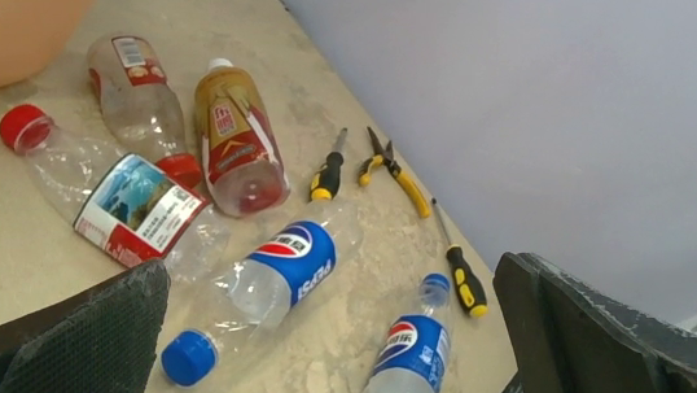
If this photo were mirrored left to right, would the cap at (191, 357) end up on the left half? Answer in JSON.
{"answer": "no"}
If the goal is to get the cap at (191, 357) nearer the photo's vertical midline, should I tap its right or left side? Answer in JSON.
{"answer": "left"}
